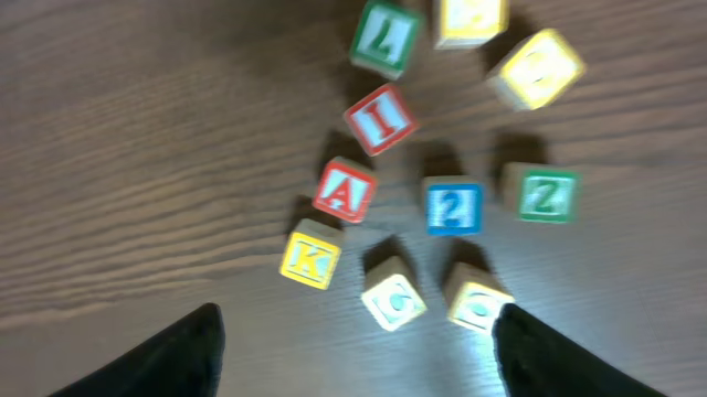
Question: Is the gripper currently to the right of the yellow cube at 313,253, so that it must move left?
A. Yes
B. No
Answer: A. Yes

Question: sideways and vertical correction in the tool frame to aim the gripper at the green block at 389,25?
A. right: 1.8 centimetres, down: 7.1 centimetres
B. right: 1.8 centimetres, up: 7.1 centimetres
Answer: B. right: 1.8 centimetres, up: 7.1 centimetres

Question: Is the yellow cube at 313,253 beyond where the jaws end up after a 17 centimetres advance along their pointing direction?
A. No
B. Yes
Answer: A. No

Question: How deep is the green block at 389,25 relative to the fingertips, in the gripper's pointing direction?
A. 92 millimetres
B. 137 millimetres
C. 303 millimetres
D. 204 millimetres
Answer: B. 137 millimetres

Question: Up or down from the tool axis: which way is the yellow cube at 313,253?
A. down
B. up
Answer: A. down

